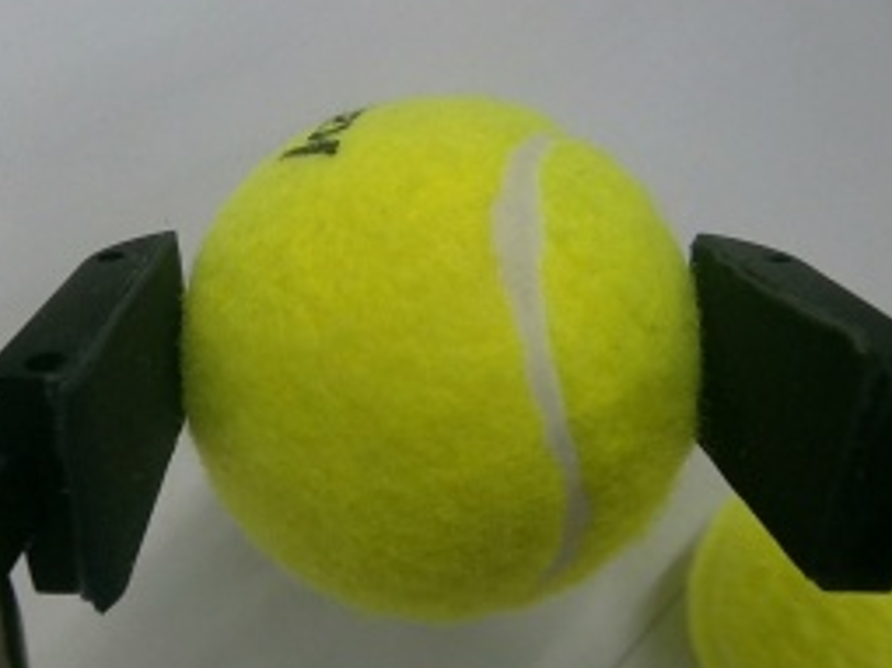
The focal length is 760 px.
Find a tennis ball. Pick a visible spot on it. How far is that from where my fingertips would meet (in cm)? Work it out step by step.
Where the fingertips would meet: pixel (417, 320), depth ~ 10.8 cm
Tennis ball: pixel (442, 327), depth ~ 6.5 cm
Ahead = object depth - fingertip depth = 6.5 - 10.8 = -4.3 cm
Right of the fingertips ~ 0.0 cm
Down from the fingertips ~ 0.2 cm
Straight-line distance = sqrt(ahead**2 + right**2 + down**2) = sqrt((-4.3)**2 + 0.0**2 + 0.2**2) = 4.3 cm
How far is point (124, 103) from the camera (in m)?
0.176
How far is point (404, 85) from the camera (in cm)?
18.8
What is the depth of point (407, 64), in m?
0.191
